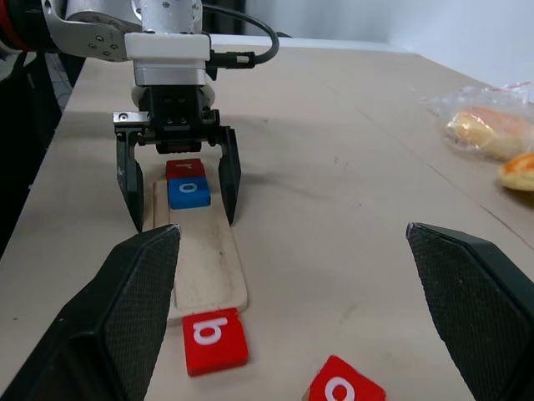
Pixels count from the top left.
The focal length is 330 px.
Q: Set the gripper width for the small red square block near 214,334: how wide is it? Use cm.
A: 3.0
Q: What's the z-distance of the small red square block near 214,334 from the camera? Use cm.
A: 16.7
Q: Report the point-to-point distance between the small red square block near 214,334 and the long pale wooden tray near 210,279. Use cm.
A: 3.7
